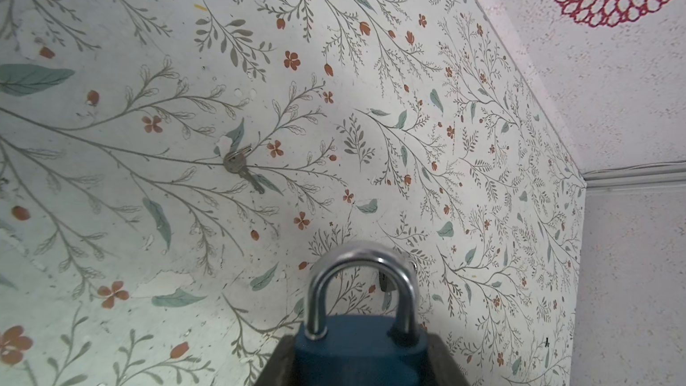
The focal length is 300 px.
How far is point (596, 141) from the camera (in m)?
0.685
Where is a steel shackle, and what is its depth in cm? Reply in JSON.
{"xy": [401, 276], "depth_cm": 8.2}
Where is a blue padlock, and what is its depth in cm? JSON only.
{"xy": [359, 354], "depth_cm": 8.0}
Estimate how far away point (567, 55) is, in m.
0.557
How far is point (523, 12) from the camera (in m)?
0.528
